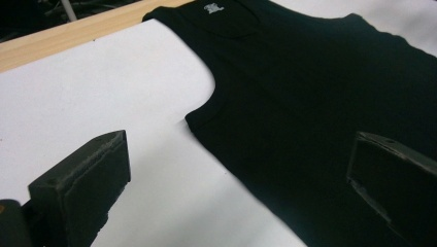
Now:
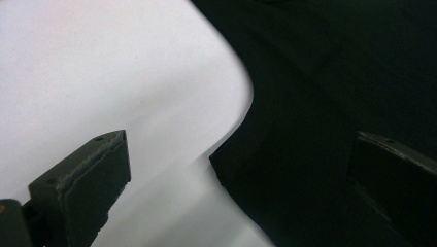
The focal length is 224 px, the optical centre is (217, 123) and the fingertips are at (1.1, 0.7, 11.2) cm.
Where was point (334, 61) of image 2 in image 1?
[272, 69]
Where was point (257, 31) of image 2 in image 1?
[222, 54]
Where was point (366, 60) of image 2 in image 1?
[294, 68]
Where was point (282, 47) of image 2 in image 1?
[237, 62]
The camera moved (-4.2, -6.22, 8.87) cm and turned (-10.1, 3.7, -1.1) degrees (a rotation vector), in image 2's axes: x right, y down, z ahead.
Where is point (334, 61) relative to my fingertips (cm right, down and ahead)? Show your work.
In image 1: (272, 69)
Lens distortion: small
Corrected for the turn = (272, 69) rotated by (10.1, -3.7, 1.1) degrees = (261, 27)
Disparity in x = 261 - 334 = -73 px
Pixels from centre = 261 - 217 = 44 px
Depth = (focal length * move right - pixels from centre * move ahead) / disparity = (224 * (-4.2) - 44 * 8.87) / (-73) = (-940.8 - 390.28) / (-73) = -1331.08 / (-73) = 18.2 cm
Right of the camera = (x - centre x) * depth / focal length = (334 - 217) * 18.2 / 224 = 9.5 cm
Down from the camera = (y - centre y) * depth / focal length = (61 - 123) * 18.2 / 224 = -5.0 cm
From the fingertips = (right, down, depth) - fingertips = (9.5, -5.0, 18.2) - (1.1, 0.7, 11.2) = (8.4, -5.7, 7.0) cm
Between the fingers? no
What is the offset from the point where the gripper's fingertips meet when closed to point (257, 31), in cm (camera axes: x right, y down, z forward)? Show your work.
In image 1: (222, 54)
Lens distortion: small
Corrected for the turn = (222, 54) rotated by (10.1, -3.7, 1.1) degrees = (209, 8)
Disparity in x = 209 - 257 = -48 px
Pixels from centre = 209 - 217 = -8 px
Depth = (focal length * move right - pixels from centre * move ahead) / disparity = (224 * (-4.2) - (-8) * 8.87) / (-48) = (-940.8 - (-70.96)) / (-48) = -869.84 / (-48) = 18.1 cm
Right of the camera = (x - centre x) * depth / focal length = (257 - 217) * 18.1 / 224 = 3.2 cm
Down from the camera = (y - centre y) * depth / focal length = (31 - 123) * 18.1 / 224 = -7.4 cm
From the fingertips = (right, down, depth) - fingertips = (3.2, -7.4, 18.1) - (1.1, 0.7, 11.2) = (2.1, -8.1, 6.9) cm
Between the fingers? no
